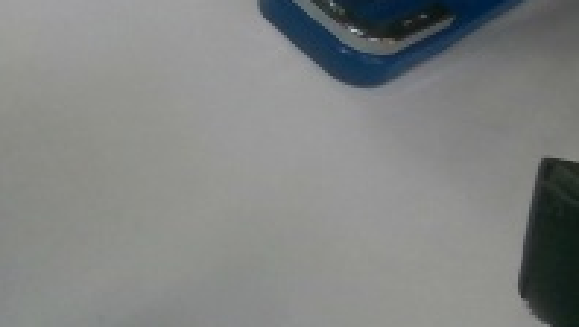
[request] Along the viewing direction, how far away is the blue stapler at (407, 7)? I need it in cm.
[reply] 22.8 cm
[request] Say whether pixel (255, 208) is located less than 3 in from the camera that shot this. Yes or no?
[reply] No
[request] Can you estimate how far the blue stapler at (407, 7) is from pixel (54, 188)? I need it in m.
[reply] 0.137 m
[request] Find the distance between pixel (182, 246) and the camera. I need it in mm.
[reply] 160 mm
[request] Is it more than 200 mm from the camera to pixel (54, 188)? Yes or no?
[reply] No
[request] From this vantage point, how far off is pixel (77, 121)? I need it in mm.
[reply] 176 mm
